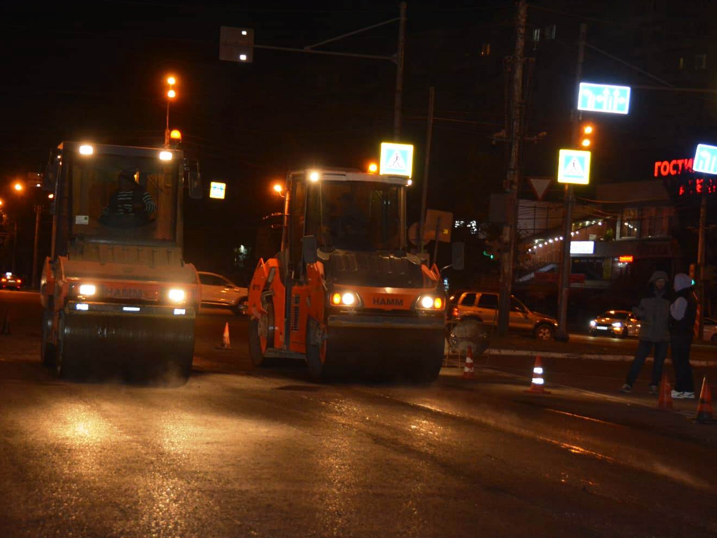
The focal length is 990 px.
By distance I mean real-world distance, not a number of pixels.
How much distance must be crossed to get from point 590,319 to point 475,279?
8681 mm

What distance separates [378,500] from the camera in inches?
289

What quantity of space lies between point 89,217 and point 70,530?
361 inches

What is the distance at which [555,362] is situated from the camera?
23582 millimetres

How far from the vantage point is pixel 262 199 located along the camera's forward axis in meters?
65.3

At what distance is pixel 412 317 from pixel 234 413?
14.0 ft

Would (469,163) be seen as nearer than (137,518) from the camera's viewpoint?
No

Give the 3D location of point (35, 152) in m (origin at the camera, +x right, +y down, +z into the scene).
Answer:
(-19.82, -7.15, 61.40)

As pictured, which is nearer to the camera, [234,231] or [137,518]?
[137,518]

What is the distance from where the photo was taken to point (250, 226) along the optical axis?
214 feet

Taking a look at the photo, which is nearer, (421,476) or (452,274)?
(421,476)

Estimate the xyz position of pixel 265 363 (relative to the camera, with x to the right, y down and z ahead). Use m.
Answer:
(-1.66, 1.69, 17.79)

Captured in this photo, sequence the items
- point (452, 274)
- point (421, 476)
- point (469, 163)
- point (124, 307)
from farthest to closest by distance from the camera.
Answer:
point (452, 274)
point (469, 163)
point (124, 307)
point (421, 476)

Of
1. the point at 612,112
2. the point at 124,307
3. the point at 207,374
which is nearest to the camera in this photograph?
the point at 124,307

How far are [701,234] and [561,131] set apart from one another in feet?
132

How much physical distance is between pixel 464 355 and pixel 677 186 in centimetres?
3924

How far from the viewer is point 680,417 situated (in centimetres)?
1332

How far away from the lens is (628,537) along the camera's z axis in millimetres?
6615

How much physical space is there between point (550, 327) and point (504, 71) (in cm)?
1064

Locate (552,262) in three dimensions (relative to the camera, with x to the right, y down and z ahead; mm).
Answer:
(13340, -467, 67943)

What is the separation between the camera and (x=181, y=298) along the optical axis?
13798 mm

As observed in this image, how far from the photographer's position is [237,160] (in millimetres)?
63189

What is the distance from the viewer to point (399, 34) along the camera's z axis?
30.9 meters
